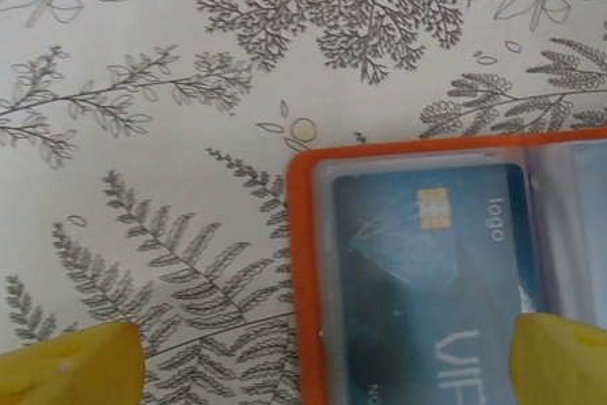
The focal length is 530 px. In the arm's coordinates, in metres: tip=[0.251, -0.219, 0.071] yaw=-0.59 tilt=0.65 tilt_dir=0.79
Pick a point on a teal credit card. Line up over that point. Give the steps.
Teal credit card: pixel (435, 243)
Going straight down, the gripper lands at: (299, 310)
Offset right in the picture ≈ 0.037 m
Offset up in the picture ≈ 0.017 m
Picture right, in the arm's axes = (cos(yaw), sin(yaw)) = (cos(-0.59), sin(-0.59)) = (0.831, -0.556)
Picture up, in the arm's axes = (-sin(yaw), cos(yaw)) = (0.556, 0.831)
Move = offset right × picture right + offset up × picture up = 0.037 × (0.831, -0.556) + 0.017 × (0.556, 0.831) = (0.040, -0.006) m
New position = tip + move = (0.251, -0.219) + (0.040, -0.006) = (0.291, -0.225) m
Distance to move = √(0.040² + (-0.006)²) = 0.040 m
Already lined up (within 0.02 m)? 0.040 ≥ 0.02, so no
